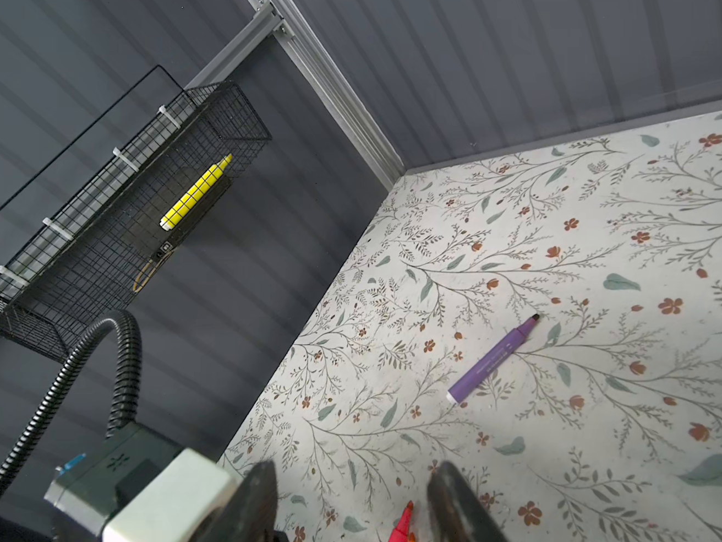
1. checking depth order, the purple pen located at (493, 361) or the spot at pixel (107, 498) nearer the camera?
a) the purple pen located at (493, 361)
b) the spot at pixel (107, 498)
b) the spot at pixel (107, 498)
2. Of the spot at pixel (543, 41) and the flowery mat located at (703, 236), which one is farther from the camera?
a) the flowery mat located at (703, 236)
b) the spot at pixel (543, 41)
b) the spot at pixel (543, 41)
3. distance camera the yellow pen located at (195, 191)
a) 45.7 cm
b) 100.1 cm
a) 45.7 cm
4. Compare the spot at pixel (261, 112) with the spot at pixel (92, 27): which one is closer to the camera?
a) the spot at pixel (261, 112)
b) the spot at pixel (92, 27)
b) the spot at pixel (92, 27)
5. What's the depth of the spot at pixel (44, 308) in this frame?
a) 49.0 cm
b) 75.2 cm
a) 49.0 cm
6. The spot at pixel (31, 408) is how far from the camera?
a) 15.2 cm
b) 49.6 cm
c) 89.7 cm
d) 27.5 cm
b) 49.6 cm
